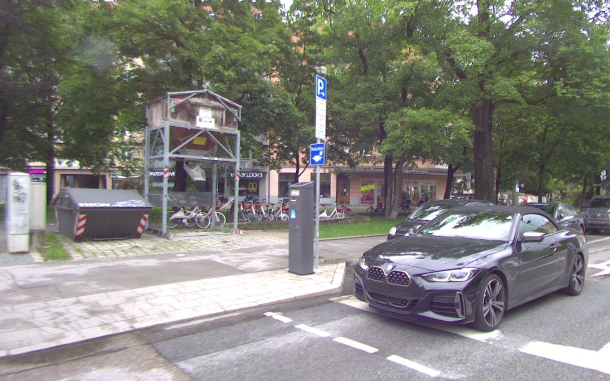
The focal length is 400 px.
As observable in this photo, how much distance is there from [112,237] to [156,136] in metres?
3.44

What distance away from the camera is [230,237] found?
12.1m

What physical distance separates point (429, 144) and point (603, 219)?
8.60 meters

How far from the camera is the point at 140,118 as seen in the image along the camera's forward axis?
14799 millimetres

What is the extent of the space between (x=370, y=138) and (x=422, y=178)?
85.7 ft

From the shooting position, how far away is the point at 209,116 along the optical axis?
12676 millimetres

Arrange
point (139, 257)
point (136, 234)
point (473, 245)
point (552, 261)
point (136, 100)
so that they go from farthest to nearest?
point (136, 100), point (136, 234), point (139, 257), point (552, 261), point (473, 245)

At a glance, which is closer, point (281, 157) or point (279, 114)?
point (279, 114)

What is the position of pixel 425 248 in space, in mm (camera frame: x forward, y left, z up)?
(4821, -1482, -686)

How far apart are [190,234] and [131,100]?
5910 millimetres

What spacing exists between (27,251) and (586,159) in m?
32.2

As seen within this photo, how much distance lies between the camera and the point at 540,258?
5.19 metres

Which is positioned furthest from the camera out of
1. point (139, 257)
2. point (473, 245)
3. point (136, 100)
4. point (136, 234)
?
point (136, 100)

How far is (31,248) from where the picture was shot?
30.0 ft

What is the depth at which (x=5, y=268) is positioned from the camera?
23.6ft

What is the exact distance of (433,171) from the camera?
43.0 meters

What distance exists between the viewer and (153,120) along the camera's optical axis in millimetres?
12959

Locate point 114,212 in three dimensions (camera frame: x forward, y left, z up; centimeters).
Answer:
(1054, 492, -56)

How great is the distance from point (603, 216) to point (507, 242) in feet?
52.6

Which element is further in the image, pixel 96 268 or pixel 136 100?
pixel 136 100

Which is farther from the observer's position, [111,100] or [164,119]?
[111,100]

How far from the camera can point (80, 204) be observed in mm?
9994

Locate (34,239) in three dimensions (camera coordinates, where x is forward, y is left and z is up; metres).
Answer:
(9.44, 6.22, -1.08)
